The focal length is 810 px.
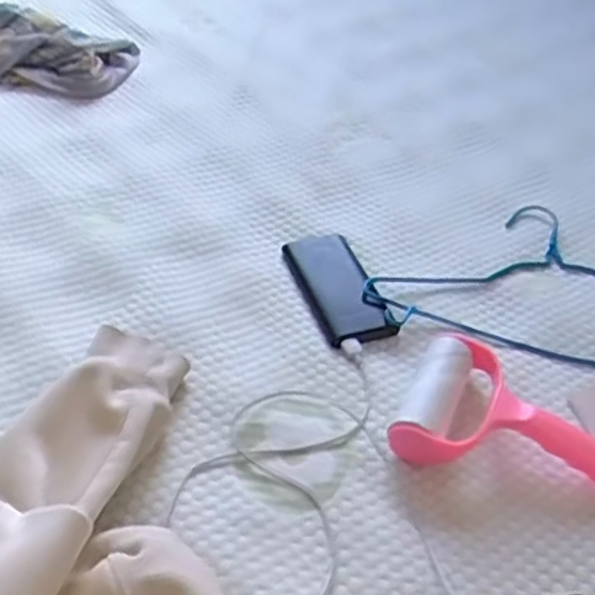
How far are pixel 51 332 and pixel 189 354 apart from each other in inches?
4.87

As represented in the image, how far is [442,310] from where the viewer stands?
771mm

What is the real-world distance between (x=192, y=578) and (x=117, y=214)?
47.5 centimetres

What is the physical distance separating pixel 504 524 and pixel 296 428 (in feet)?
0.571

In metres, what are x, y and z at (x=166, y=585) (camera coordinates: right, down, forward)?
(-0.072, 0.158, 0.458)

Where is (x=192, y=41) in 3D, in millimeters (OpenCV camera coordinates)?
(-151, -368, 1141)

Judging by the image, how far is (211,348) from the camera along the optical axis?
72.2cm

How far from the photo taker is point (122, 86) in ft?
3.447

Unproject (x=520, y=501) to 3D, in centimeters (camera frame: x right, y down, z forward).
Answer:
(16.9, 15.4, 62.5)

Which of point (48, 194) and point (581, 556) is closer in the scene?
point (581, 556)

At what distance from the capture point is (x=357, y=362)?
28.40 inches

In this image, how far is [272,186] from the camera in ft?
3.004

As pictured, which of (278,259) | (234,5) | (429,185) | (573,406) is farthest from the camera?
(234,5)

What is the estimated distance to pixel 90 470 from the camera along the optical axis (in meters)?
0.563

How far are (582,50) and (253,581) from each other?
97.9 cm

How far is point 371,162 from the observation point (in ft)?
3.218

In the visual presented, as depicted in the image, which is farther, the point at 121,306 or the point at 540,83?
the point at 540,83

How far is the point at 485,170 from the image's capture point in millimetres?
973

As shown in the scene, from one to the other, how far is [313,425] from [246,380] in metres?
0.072

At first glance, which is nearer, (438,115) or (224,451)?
(224,451)

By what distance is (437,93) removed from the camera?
1.119 m

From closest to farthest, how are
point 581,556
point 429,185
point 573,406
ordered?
point 581,556 → point 573,406 → point 429,185

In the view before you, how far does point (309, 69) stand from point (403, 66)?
0.139 m
